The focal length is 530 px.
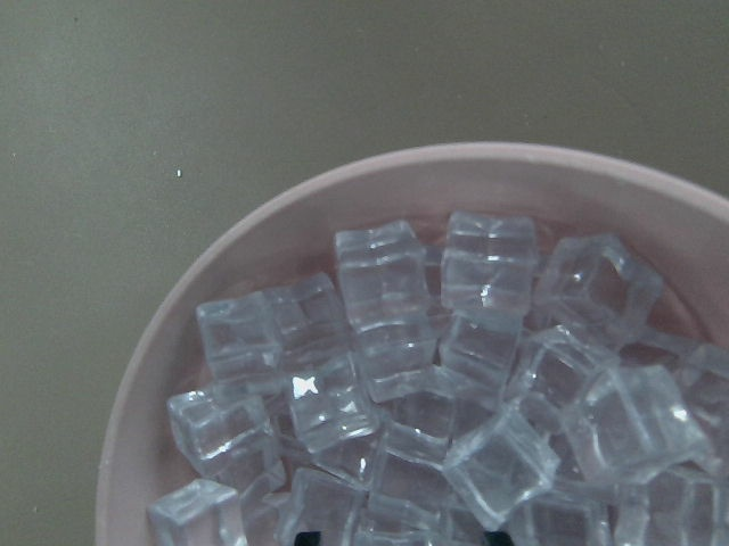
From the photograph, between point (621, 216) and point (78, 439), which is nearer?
point (621, 216)

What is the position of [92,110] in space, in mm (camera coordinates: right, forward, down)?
(-147, 287, -90)

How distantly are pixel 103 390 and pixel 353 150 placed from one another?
0.602 ft

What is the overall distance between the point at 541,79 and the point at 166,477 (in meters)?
0.19

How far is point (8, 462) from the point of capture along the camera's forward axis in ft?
1.00

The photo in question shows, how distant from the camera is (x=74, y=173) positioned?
290 millimetres

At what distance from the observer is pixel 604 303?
14.3cm

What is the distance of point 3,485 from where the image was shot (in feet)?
1.01

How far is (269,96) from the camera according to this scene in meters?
0.25

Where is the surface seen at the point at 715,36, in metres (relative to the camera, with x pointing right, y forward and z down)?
(0.122, 0.183, -0.083)

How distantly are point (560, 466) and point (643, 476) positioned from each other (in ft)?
0.07

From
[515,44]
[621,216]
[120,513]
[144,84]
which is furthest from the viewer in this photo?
[144,84]

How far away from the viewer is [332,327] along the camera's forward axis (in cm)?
16.7

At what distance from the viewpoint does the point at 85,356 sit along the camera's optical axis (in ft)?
0.94

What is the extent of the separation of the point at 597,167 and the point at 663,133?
108mm

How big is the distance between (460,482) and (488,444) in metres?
0.01

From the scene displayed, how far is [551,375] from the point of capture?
0.15 metres

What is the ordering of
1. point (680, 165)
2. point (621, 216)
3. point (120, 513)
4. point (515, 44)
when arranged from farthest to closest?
point (515, 44) > point (680, 165) > point (120, 513) > point (621, 216)

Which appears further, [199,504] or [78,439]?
[78,439]

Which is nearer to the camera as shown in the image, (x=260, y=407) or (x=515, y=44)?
(x=260, y=407)

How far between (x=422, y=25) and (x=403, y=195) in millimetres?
118

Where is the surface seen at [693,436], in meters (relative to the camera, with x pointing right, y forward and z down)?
(0.077, 0.124, 0.038)

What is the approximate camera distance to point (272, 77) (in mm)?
247
